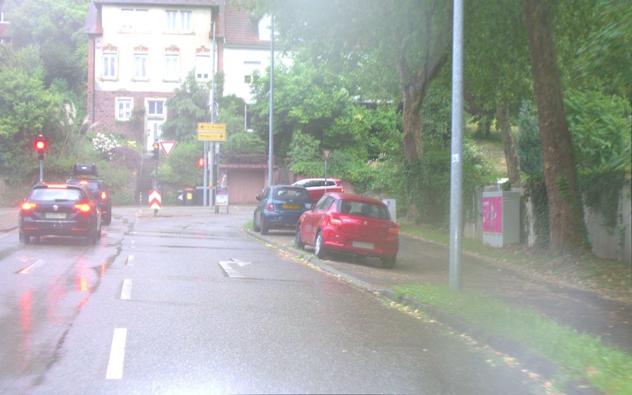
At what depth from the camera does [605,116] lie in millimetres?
46990

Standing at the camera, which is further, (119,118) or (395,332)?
(119,118)

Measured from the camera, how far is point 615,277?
2306cm

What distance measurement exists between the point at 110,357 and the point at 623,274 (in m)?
15.9

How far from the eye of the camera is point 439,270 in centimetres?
2506

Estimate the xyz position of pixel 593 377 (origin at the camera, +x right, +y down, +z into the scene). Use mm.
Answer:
(2237, 1459, 9012)

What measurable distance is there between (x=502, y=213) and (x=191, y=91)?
148ft

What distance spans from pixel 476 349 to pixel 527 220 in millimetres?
20933

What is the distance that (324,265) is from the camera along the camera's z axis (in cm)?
2263

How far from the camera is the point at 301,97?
7171 cm

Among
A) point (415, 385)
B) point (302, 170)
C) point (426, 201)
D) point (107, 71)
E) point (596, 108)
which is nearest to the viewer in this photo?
point (415, 385)

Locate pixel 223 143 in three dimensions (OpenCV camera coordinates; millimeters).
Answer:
(-5600, -3073, 69689)

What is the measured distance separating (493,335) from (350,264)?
41.6ft

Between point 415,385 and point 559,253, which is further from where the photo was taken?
point 559,253

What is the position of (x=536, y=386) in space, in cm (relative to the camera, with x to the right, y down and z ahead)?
(182, 156, 920)

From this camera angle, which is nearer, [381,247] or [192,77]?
[381,247]

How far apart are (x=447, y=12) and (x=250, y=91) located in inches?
1751

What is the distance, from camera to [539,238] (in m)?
31.4

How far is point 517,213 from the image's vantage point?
3162 cm

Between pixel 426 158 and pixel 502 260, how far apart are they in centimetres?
1234

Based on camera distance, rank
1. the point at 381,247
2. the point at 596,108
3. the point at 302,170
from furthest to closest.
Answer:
the point at 302,170 → the point at 596,108 → the point at 381,247

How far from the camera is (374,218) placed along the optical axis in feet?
78.7

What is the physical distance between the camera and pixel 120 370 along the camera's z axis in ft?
30.1
